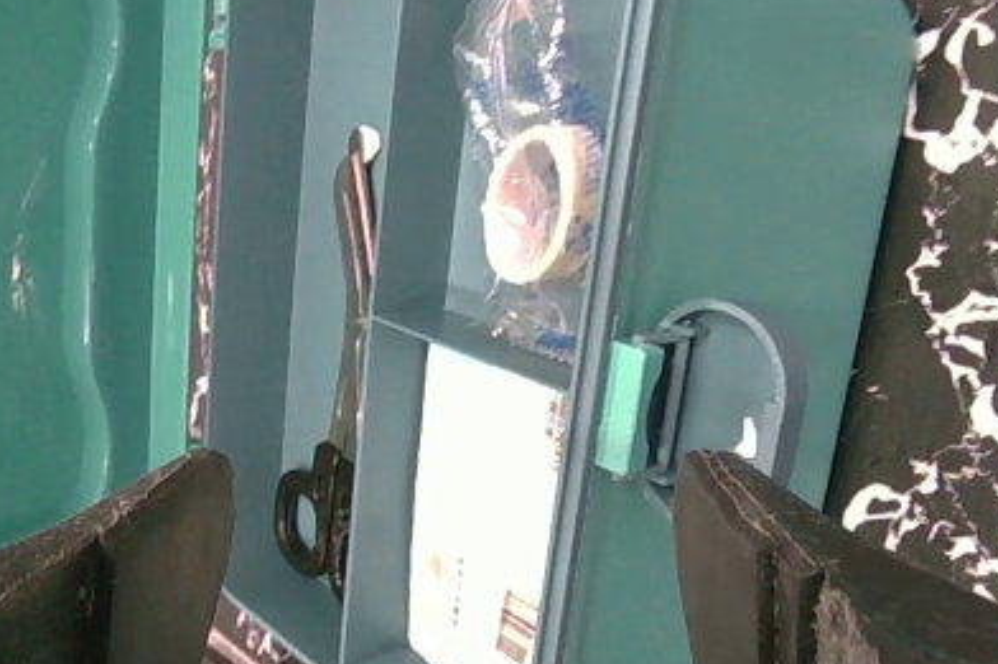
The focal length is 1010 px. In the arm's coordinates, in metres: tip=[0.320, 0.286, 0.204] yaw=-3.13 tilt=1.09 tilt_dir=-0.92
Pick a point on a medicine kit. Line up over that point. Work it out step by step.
Medicine kit: pixel (637, 268)
Spot straight below the gripper: (756, 415)
Error right in the image ≈ -0.018 m
Error up in the image ≈ 0.030 m
Image right, in the arm's axes = (cos(yaw), sin(yaw)) = (cos(-3.13), sin(-3.13)) = (-1.000, -0.012)
Image up, in the arm's axes = (-sin(yaw), cos(yaw)) = (0.012, -1.000)
Move = error right × image right + error up × image up = -0.018 × (-1.000, -0.012) + 0.030 × (0.012, -1.000) = (0.018, -0.030) m
Target = tip + move = (0.320, 0.286) + (0.018, -0.030) = (0.338, 0.256) m
Length of the move = √(0.018² + (-0.030)²) = 0.035 m
Lined up to begin with (within 0.02 m)? 0.035 ≥ 0.02, so no
